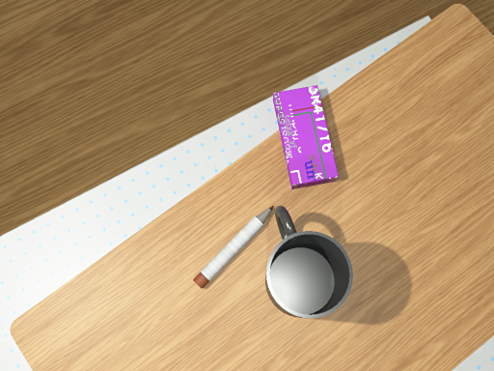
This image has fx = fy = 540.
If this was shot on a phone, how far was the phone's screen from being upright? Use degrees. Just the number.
76
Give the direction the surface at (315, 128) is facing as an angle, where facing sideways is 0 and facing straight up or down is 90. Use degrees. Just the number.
90
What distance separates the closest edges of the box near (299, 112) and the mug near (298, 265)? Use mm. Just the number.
40
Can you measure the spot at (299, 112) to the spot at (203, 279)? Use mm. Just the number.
214
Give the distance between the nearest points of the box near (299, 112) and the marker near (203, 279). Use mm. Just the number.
29
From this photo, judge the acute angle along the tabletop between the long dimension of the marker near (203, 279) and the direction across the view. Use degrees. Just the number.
46
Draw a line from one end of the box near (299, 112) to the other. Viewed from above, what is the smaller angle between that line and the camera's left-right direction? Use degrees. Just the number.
79
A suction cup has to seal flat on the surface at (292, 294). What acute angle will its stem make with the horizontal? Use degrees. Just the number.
90
